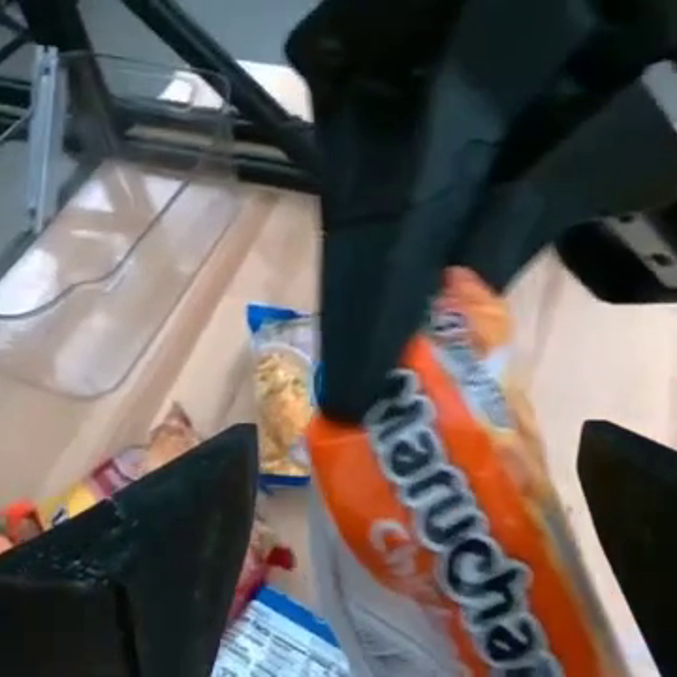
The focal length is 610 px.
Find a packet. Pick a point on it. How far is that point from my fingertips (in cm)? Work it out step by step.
Where the fingertips would meet: pixel (417, 444), depth ~ 10.9 cm
Packet: pixel (457, 598), depth ~ 9.2 cm
Forward = object depth - fingertip depth = 9.2 - 10.9 = -1.7 cm
Right of the fingertips ~ 0.5 cm
Down from the fingertips ~ 2.1 cm
Distance = sqrt(forward**2 + right**2 + down**2) = sqrt((-1.7)**2 + 0.5**2 + 2.1**2) = 2.7 cm
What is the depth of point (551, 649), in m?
0.089
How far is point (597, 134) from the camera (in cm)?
11.1
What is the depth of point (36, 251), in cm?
51.0
